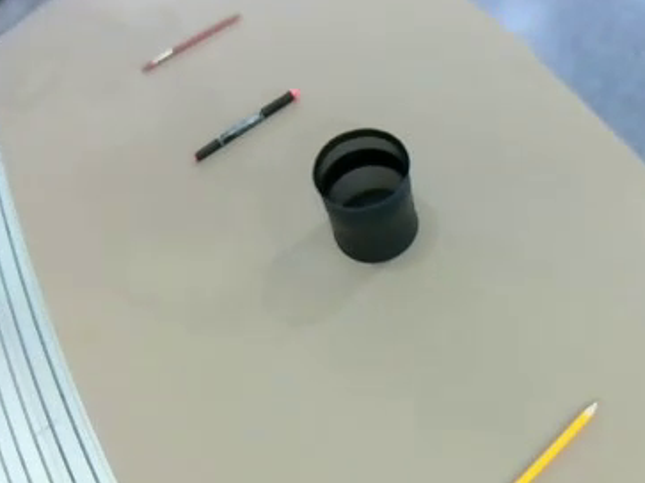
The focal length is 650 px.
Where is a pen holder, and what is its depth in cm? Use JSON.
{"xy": [361, 174], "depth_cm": 58.5}
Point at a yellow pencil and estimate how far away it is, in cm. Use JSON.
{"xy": [585, 414], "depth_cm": 52.9}
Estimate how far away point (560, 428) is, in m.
0.533
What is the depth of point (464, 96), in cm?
66.2
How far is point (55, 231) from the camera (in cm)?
64.8
